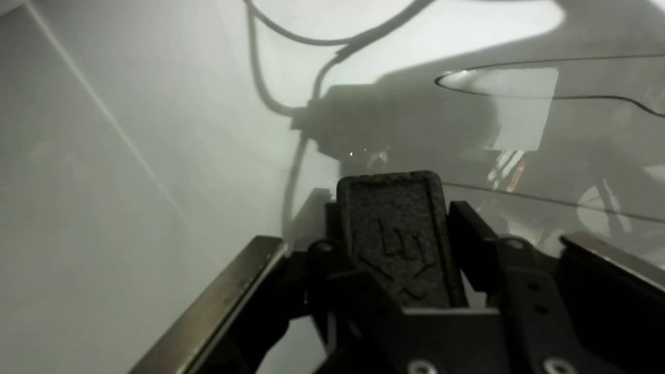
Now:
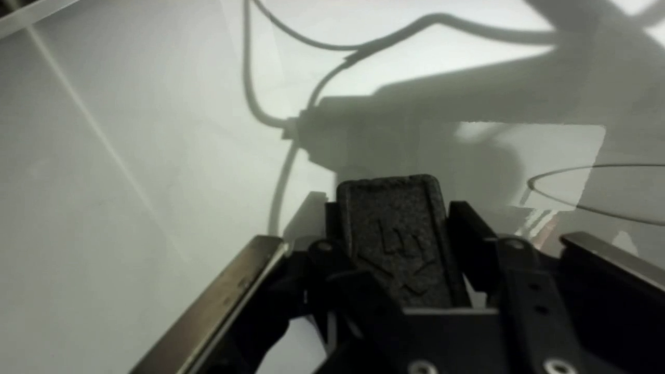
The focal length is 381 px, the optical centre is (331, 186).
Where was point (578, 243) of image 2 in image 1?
on the gripper
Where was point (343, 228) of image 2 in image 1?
on the gripper
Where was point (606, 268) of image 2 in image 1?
on the gripper
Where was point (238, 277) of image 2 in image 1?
on the gripper
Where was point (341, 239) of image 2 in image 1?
on the gripper
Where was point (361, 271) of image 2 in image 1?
on the gripper
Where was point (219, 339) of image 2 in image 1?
on the gripper
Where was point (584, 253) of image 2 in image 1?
on the gripper
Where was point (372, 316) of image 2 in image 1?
on the gripper
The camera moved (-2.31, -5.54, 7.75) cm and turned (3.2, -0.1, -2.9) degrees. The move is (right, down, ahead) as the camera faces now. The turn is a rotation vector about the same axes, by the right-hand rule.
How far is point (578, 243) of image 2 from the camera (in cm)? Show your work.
Match in image 1: it moves with the camera, so can't triangulate
Estimated depth: about 12.1 cm
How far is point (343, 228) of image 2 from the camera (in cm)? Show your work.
Match in image 1: it moves with the camera, so can't triangulate
Estimated depth: about 14.8 cm
